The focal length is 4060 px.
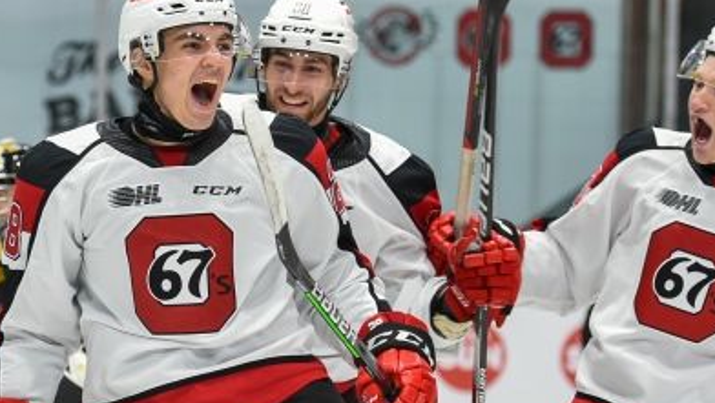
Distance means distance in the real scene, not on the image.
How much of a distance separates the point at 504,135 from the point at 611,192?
898 centimetres

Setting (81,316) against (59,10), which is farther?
(59,10)

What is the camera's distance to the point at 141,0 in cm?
566

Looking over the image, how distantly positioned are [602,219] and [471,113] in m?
0.43

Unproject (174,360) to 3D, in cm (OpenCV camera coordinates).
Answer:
(-25, 21, 544)

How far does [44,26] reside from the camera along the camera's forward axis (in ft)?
53.2

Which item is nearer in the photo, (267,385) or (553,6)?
(267,385)

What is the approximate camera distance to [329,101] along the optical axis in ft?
23.8

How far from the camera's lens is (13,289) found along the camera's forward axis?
5549mm

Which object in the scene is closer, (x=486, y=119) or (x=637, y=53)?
(x=486, y=119)

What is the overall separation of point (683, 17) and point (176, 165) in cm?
1005

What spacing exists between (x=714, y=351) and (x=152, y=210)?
1243mm

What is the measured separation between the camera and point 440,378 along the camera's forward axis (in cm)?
1490

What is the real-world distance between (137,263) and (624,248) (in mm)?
1293

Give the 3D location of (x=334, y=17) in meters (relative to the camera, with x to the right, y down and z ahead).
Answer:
(-0.04, -0.33, 7.28)

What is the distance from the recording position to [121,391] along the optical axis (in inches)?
215

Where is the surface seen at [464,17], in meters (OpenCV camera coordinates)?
(0.41, -0.71, 15.73)

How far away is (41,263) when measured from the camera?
216 inches

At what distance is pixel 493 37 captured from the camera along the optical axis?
19.4 feet

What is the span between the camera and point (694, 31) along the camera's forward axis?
15360 millimetres

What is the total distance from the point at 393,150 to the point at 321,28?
293mm
